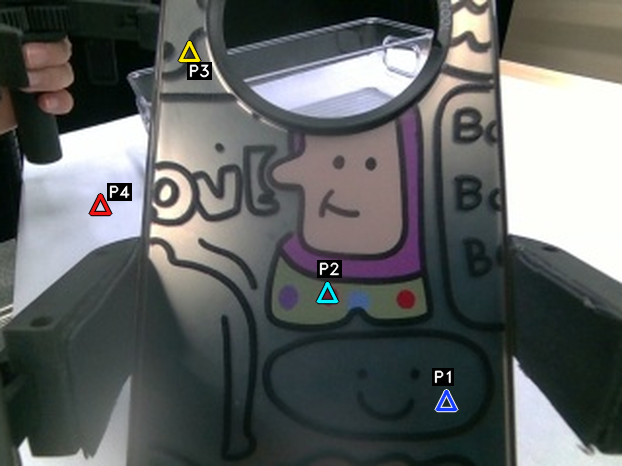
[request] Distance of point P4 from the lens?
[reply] 32.9 cm
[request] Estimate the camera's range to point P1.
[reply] 7.5 cm
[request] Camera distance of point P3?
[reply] 8.1 cm
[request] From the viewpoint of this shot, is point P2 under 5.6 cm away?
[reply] no
